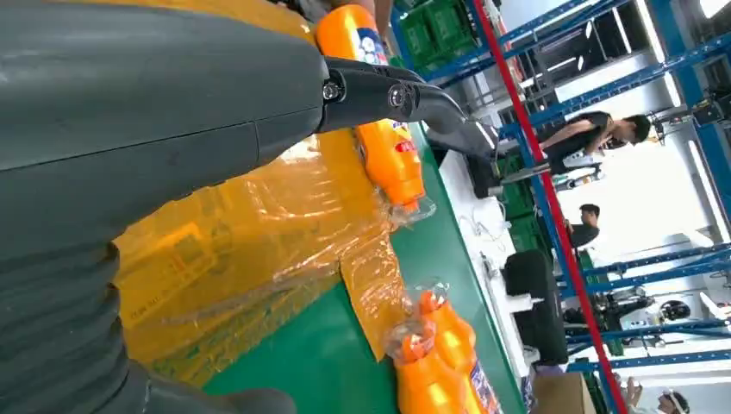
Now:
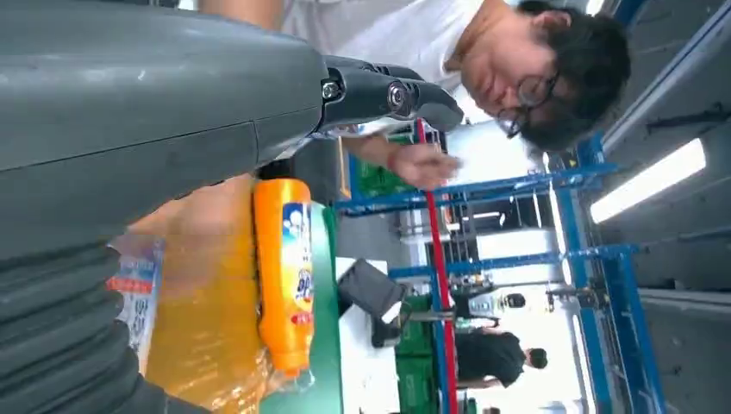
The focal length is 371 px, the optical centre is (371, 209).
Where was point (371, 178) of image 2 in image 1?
[425, 50]
